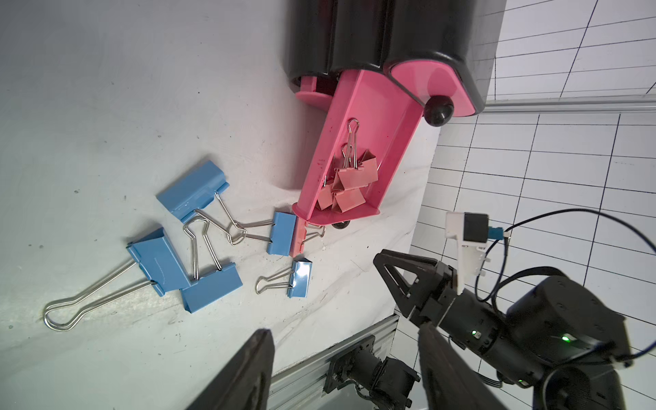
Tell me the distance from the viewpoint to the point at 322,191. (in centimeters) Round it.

29 cm

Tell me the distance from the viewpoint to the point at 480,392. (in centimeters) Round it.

6 cm

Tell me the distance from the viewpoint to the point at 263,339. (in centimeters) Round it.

9 cm

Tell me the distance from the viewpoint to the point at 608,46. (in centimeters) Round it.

49 cm

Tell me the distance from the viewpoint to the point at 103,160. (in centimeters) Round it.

16 cm

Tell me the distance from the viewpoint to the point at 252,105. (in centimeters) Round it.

24 cm

